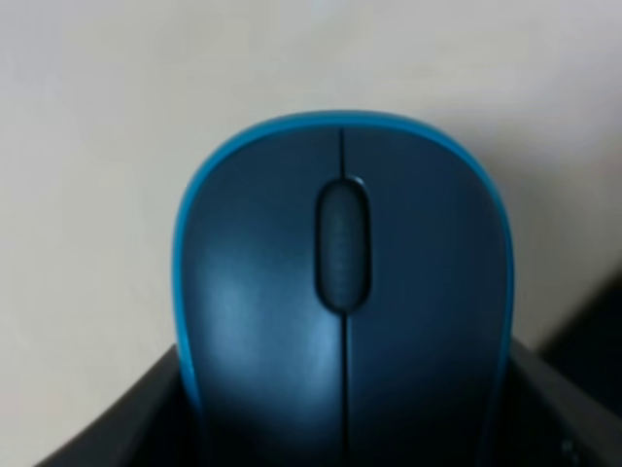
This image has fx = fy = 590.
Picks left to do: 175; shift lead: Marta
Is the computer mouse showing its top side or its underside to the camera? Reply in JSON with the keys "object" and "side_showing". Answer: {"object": "computer mouse", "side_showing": "top"}
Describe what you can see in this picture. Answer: A dark computer mouse with a bright blue rim fills the middle of the view, with its scroll wheel and the line between its buttons clearly visible. Behind it is a blurry, pale surface. Dark shapes show at the lower left and lower right.
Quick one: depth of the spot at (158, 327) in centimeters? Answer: Roughly 23.0 cm.
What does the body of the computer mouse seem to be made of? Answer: It seems to be made of plastic.
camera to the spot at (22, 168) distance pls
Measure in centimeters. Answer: Roughly 21.4 cm.
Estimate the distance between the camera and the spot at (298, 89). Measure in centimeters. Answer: Roughly 20.7 cm.
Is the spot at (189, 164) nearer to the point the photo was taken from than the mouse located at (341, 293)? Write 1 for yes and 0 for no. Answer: 0
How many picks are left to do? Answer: 175 picks
